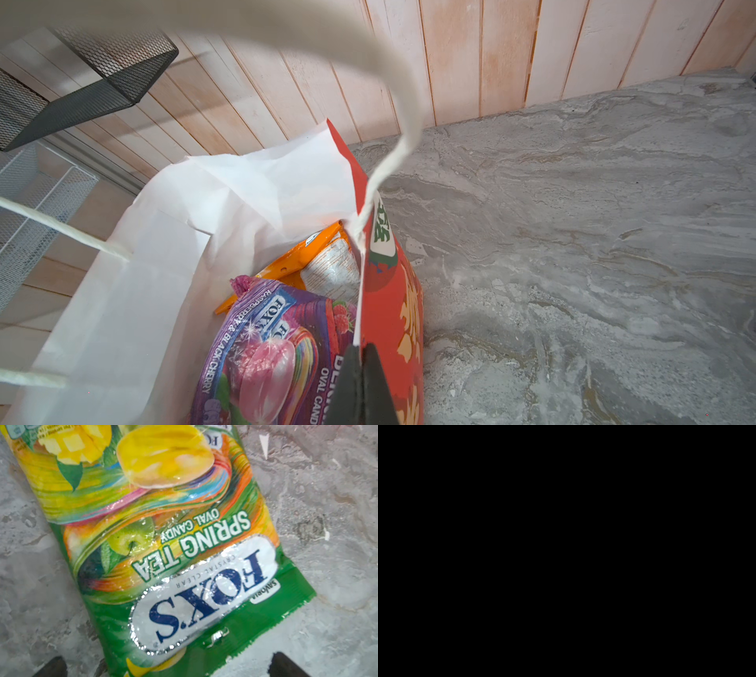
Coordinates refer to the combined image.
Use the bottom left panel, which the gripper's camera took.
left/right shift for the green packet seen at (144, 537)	1.1 centimeters left
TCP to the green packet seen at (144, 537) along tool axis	3.3 centimeters
